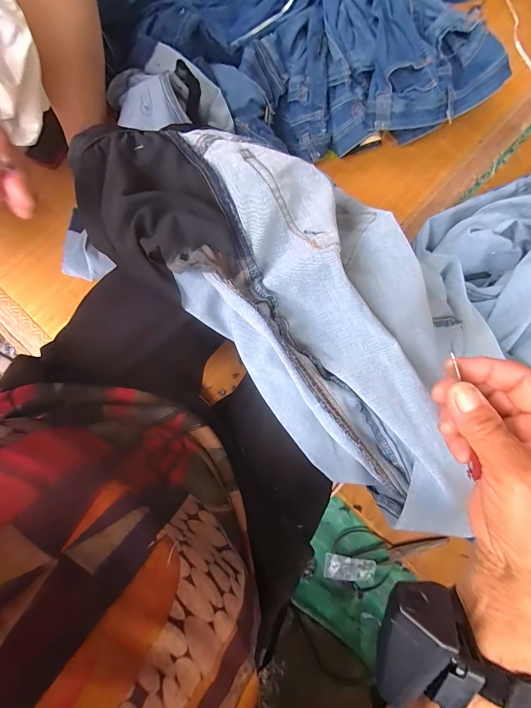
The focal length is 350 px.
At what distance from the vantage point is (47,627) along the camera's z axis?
0.505 ft

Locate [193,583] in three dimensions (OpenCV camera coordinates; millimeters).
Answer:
(-42, 134, 204)

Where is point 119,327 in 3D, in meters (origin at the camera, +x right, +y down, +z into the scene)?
(-0.136, -0.025, 0.326)

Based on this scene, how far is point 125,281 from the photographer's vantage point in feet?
1.083

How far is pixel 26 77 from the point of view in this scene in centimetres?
42.6

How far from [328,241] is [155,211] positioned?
0.424ft

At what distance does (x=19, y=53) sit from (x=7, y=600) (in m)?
0.545

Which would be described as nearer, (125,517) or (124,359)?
(125,517)

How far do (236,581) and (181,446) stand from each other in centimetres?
12.4

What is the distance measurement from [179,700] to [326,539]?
0.518m

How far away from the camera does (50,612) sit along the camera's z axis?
0.161m

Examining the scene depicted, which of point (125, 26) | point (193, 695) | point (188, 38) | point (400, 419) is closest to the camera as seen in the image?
point (193, 695)

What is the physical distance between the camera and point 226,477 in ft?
1.037

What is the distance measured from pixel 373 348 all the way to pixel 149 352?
202 millimetres

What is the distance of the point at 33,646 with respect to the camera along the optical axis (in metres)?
0.145

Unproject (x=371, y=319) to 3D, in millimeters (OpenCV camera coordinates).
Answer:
(83, -27, 272)

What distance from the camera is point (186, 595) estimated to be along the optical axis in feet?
0.650

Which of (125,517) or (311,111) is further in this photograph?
(311,111)

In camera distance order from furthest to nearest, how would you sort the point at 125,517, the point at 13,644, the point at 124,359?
the point at 124,359 > the point at 125,517 > the point at 13,644

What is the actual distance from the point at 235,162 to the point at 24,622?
1.023ft

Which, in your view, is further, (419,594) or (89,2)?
(89,2)

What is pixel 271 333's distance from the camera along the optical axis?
0.808 ft

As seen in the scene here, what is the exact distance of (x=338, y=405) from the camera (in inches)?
10.65
